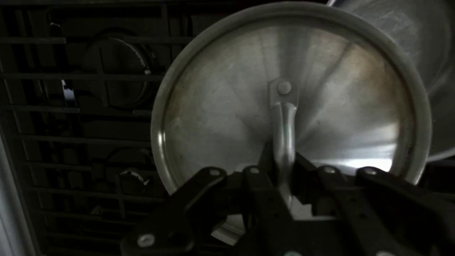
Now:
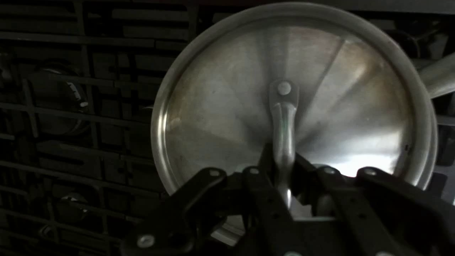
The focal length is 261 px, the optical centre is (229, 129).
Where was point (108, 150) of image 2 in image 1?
hidden
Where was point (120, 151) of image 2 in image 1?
hidden
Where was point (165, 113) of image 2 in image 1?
moved
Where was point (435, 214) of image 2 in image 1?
on the gripper
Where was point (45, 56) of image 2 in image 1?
[106, 25]
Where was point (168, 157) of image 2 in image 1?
moved
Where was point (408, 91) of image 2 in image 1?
moved
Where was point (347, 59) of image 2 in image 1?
moved
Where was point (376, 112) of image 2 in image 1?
moved
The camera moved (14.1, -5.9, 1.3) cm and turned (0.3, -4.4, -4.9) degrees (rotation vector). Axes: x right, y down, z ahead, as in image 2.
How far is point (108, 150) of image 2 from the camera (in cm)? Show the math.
In image 1: hidden, so can't triangulate
Depth ~ 38.0 cm
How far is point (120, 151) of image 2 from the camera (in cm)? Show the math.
In image 1: hidden, so can't triangulate
Depth ~ 38.0 cm
